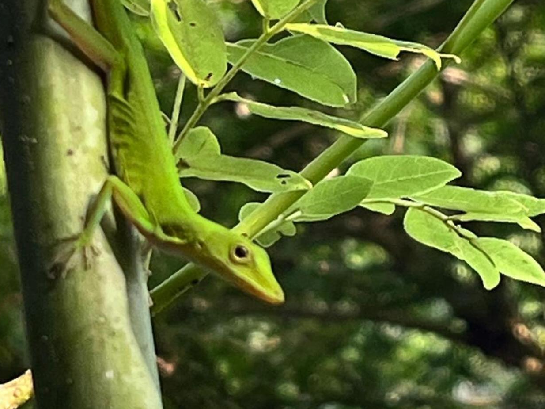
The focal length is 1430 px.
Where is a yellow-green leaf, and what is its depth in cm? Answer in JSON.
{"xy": [366, 40], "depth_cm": 26.1}
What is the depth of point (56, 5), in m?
0.249
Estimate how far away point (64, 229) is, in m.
0.237
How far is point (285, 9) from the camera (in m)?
0.272
